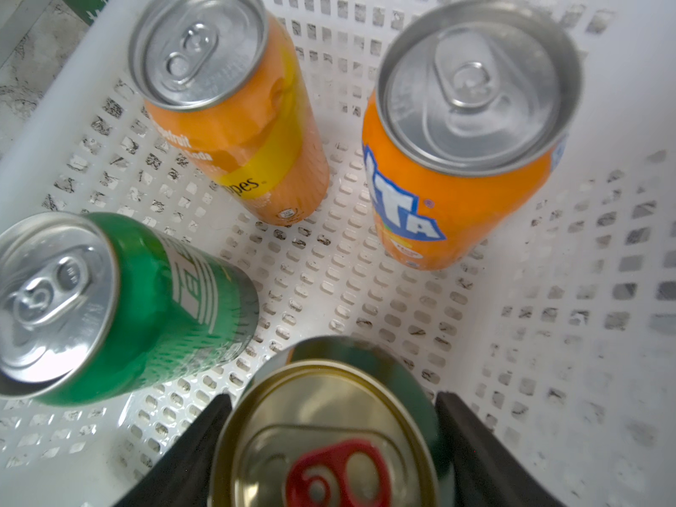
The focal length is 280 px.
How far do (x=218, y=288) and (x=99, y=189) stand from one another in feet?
0.244

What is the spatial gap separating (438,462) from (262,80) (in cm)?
11.7

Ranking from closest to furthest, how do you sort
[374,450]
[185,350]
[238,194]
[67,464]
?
1. [374,450]
2. [185,350]
3. [238,194]
4. [67,464]

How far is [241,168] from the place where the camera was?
0.119 meters

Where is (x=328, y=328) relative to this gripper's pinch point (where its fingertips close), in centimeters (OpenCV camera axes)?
(-0.4, -0.5, 8.9)

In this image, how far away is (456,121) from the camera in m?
0.078

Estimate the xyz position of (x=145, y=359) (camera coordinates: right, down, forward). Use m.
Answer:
(-0.067, 0.034, 0.096)

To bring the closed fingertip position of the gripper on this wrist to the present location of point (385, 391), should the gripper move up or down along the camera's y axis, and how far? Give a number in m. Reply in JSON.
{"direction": "up", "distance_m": 0.019}

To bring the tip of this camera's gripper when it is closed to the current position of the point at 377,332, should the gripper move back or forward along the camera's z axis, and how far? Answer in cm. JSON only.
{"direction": "forward", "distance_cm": 8.5}

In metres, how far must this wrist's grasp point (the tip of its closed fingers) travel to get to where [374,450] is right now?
0.033

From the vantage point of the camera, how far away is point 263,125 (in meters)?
0.106

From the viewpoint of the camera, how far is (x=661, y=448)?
3.14 inches

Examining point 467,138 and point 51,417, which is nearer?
point 467,138

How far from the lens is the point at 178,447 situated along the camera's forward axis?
7.1 cm

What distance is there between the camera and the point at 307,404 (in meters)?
0.071

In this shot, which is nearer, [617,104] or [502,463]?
[502,463]

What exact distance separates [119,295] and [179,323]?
0.025m

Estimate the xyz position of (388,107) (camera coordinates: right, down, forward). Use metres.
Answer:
(0.015, -0.040, 0.083)

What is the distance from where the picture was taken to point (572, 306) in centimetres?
12.9

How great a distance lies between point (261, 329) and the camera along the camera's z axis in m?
0.191

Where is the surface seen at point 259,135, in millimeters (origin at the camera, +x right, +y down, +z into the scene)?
(-30, -42, 108)

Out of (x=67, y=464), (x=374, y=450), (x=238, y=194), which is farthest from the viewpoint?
(x=67, y=464)

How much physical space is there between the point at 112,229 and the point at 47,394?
0.159 feet

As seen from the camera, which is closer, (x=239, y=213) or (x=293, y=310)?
(x=293, y=310)

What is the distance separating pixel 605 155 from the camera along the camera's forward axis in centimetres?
13.9

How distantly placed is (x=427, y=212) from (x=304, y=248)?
0.119 metres

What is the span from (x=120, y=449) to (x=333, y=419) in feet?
0.658
